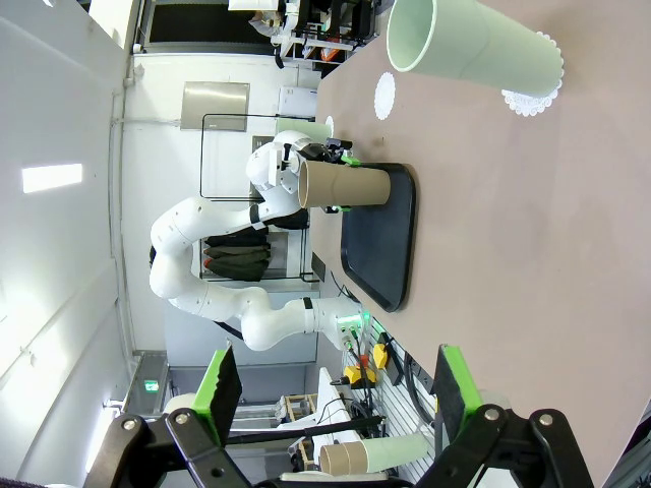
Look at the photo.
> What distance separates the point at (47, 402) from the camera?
1.99 m.
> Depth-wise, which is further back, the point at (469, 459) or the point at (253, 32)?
The point at (253, 32).
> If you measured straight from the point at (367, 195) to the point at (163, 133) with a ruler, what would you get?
4.26 m.
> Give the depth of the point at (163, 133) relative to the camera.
4.08 m.
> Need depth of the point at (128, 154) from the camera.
4.04 m.
